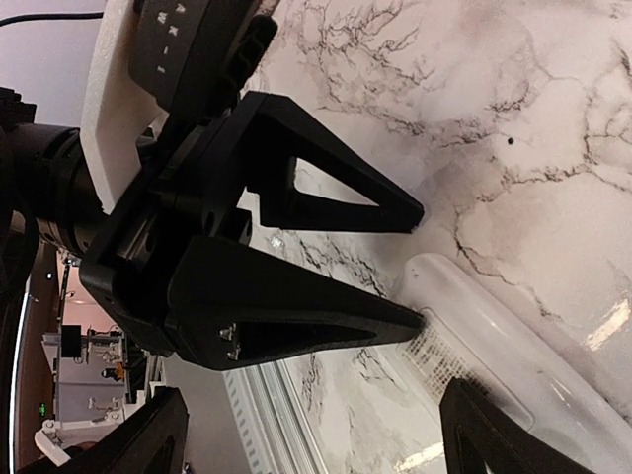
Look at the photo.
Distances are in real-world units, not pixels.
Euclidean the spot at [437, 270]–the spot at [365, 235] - 2.4in.
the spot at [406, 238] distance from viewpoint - 6.0in.
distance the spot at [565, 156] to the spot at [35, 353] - 187.7in.
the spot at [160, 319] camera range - 3.8in.
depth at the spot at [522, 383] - 3.1in.
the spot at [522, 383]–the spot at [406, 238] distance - 3.4in.
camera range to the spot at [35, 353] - 120.4in.
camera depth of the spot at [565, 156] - 3.6in.
